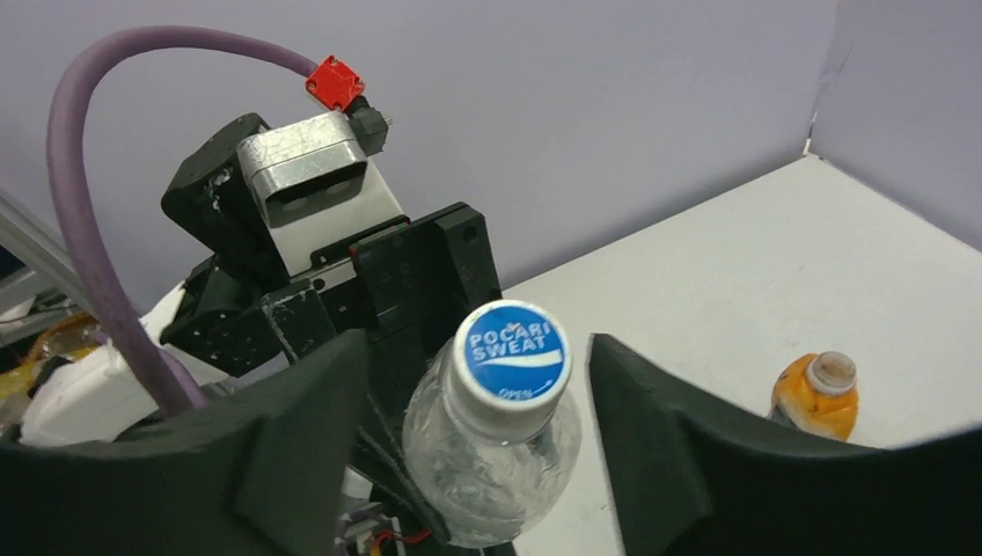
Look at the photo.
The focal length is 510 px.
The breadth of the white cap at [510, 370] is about 3 cm.
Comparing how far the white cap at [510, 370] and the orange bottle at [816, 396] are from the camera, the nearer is the white cap.
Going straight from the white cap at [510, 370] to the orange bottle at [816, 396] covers 38 cm.
